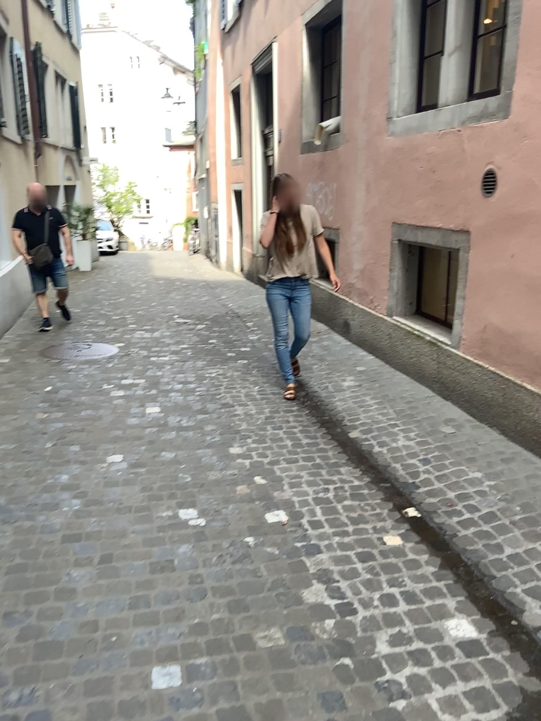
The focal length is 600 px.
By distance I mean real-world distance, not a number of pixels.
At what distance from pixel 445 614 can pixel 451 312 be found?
255 centimetres

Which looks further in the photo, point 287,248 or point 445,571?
point 287,248

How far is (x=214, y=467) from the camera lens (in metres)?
3.40

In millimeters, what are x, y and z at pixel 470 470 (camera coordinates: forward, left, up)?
(3279, -1099, -644)

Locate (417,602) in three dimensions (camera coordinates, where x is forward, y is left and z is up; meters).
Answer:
(2.30, -0.56, -0.96)

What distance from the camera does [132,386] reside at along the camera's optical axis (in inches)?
187

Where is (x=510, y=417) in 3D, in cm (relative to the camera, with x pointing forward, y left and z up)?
(351, -141, -38)

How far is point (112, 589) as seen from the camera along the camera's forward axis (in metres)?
2.29

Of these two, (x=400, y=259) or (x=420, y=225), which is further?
(x=400, y=259)

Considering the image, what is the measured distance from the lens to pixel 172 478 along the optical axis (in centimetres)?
323

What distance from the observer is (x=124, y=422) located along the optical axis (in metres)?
4.00

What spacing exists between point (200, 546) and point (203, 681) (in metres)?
0.77

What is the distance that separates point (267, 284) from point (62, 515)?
2344 mm

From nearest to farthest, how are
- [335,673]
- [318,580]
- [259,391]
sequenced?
1. [335,673]
2. [318,580]
3. [259,391]

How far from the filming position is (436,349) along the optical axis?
4.26 metres

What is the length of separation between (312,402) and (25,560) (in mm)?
2483

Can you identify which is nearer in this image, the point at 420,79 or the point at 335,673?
the point at 335,673

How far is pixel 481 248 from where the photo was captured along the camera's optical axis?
3.63 meters

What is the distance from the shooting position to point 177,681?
6.08 ft

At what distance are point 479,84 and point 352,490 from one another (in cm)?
267

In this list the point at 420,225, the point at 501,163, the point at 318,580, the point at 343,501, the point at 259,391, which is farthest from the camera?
the point at 259,391

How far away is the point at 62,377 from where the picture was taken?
486cm

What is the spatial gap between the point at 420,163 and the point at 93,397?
2.93 metres
